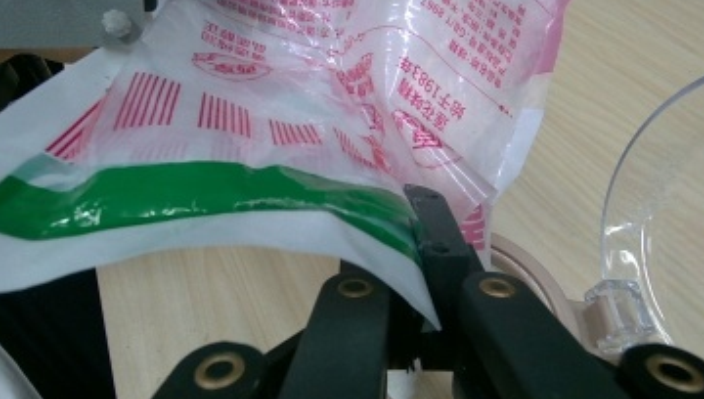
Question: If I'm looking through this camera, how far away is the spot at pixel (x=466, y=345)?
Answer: Approximately 7.4 cm

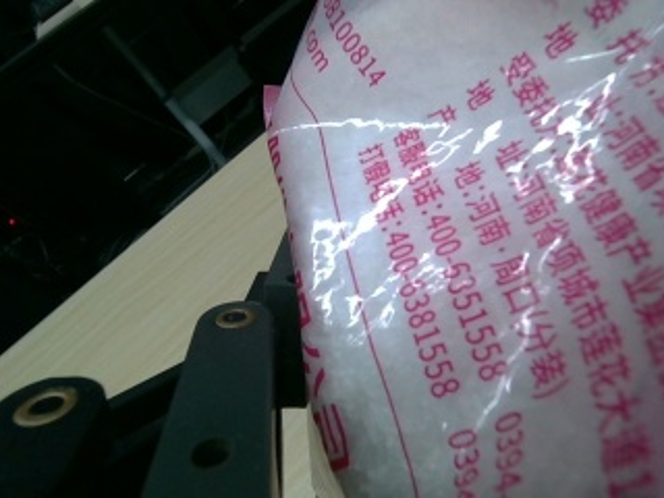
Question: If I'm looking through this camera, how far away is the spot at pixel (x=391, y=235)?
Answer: Approximately 7.8 cm

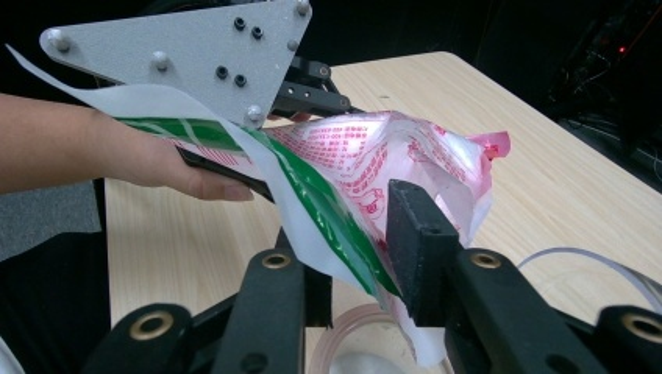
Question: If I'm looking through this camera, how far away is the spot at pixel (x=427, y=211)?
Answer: Approximately 8.2 cm

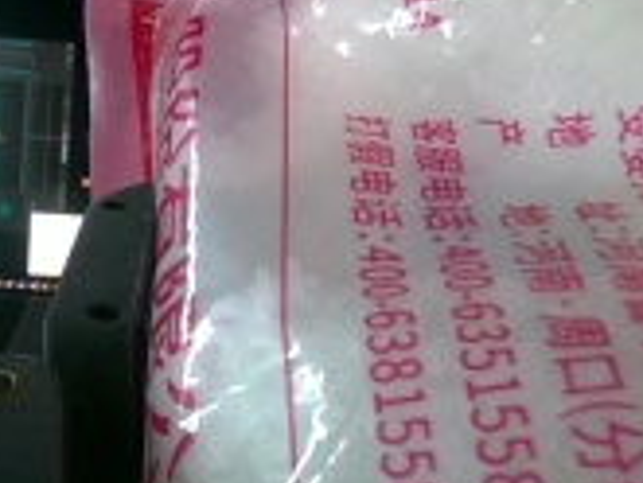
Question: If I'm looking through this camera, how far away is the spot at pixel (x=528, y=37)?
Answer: Approximately 13.9 cm

